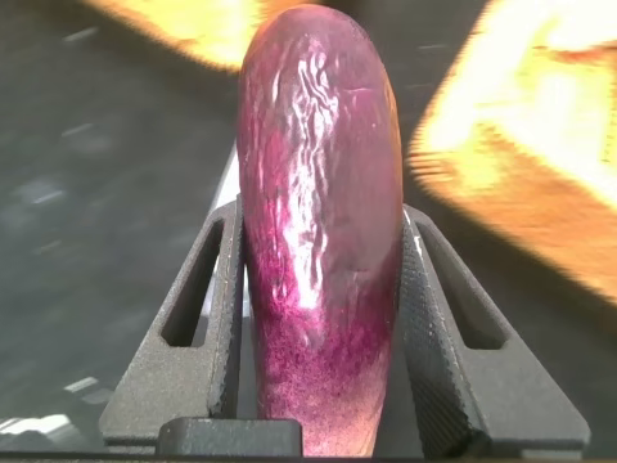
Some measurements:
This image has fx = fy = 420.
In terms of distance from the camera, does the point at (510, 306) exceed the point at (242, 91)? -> yes
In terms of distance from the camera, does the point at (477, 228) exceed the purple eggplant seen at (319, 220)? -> yes
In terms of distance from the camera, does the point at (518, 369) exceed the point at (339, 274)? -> no
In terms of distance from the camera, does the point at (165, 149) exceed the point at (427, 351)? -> yes
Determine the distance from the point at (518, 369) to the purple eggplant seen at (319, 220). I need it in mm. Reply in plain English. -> ~49mm
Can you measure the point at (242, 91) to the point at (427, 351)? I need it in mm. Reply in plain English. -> 77mm
